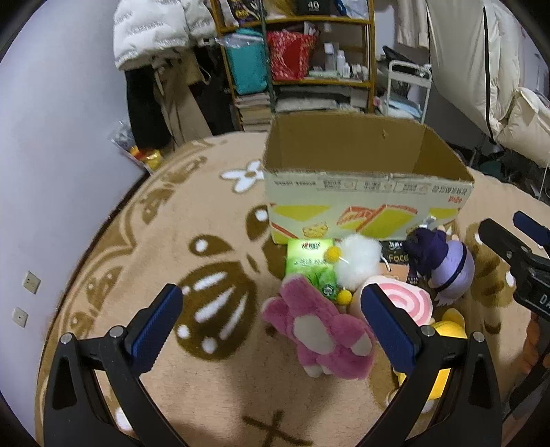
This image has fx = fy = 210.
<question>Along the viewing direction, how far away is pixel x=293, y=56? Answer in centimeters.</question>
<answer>71.7 centimeters</answer>
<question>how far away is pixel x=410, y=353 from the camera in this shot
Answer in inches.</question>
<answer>2.1 inches</answer>
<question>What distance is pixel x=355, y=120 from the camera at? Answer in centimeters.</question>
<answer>26.0 centimeters</answer>
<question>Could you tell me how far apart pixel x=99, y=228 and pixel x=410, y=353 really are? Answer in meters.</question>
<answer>1.282 meters</answer>
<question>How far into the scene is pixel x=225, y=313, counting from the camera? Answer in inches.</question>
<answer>8.6 inches</answer>
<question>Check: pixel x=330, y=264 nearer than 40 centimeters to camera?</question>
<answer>yes</answer>
